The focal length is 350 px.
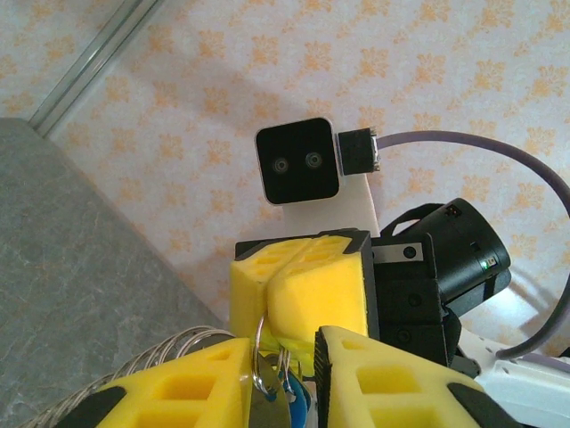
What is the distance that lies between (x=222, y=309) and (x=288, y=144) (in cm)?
62.7

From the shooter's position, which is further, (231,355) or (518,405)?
(518,405)

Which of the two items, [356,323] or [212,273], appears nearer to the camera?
[356,323]

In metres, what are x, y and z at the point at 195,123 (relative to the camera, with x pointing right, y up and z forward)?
(-0.158, 0.170, 0.650)

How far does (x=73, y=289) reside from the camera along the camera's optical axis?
48.0 centimetres

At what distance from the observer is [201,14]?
600 millimetres

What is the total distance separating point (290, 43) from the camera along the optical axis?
23.52 inches

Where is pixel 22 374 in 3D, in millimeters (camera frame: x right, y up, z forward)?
(-271, -167, 365)

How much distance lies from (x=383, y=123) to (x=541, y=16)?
0.919 ft

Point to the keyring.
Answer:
[258, 356]

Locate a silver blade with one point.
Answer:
[267, 412]

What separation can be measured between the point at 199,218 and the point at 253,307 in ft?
2.009

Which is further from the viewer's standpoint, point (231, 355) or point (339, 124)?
point (339, 124)

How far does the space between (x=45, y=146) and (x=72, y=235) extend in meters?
0.206

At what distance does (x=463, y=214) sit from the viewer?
8.96 inches

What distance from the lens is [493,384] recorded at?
272 mm

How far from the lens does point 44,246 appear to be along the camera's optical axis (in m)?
0.488

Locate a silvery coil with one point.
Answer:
[168, 356]

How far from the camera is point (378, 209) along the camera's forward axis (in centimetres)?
65.4

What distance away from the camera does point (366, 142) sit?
17.8 centimetres
